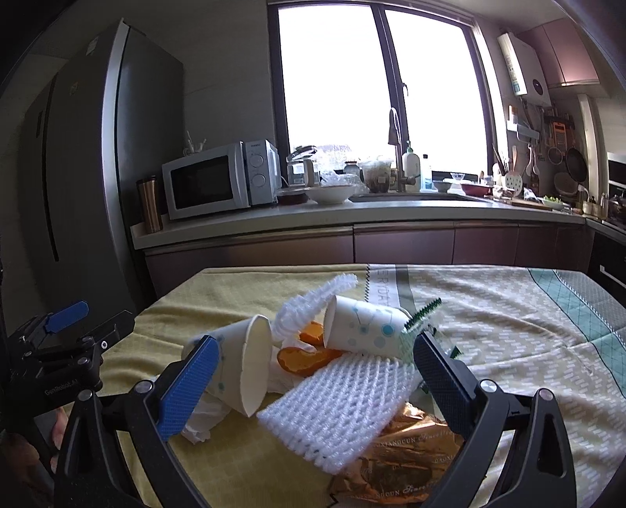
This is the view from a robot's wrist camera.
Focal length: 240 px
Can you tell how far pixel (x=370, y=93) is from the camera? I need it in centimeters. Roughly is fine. I'd estimate 107cm.
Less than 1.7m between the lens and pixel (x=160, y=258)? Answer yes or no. Yes.
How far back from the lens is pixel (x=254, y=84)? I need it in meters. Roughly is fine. The camera is 0.95m from pixel (x=254, y=84).
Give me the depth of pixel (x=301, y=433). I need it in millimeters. It's 112mm away.
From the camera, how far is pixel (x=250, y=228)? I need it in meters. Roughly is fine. I'd estimate 0.67m.
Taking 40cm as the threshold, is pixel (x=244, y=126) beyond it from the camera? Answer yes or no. Yes.
